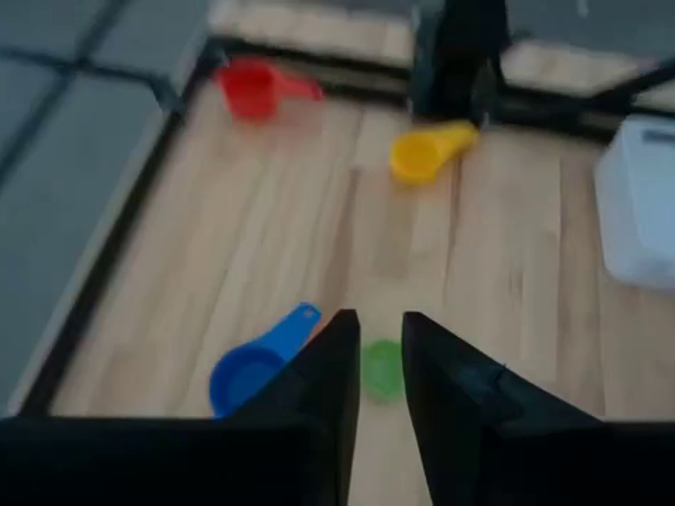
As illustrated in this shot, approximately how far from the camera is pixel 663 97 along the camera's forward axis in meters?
0.675

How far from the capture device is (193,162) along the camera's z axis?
0.608m

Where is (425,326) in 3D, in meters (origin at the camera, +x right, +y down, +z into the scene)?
(0.018, 0.016, 0.095)

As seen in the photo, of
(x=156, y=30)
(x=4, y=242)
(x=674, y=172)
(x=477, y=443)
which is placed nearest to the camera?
(x=477, y=443)

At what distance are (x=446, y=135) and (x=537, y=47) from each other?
276 millimetres

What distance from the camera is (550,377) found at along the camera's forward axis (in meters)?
0.488

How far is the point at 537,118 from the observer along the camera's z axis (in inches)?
24.68

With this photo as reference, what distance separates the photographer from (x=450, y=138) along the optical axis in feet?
1.948

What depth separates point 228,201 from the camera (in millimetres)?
581

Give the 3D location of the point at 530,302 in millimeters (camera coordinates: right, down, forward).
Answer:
(226, 58, 526)

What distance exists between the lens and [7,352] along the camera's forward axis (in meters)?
1.375

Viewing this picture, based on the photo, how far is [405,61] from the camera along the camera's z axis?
2.243 ft

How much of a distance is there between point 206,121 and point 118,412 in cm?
38.9

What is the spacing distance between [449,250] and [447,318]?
0.285 feet

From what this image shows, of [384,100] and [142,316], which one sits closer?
[142,316]

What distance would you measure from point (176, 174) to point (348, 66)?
0.966 feet

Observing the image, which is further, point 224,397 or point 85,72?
point 85,72
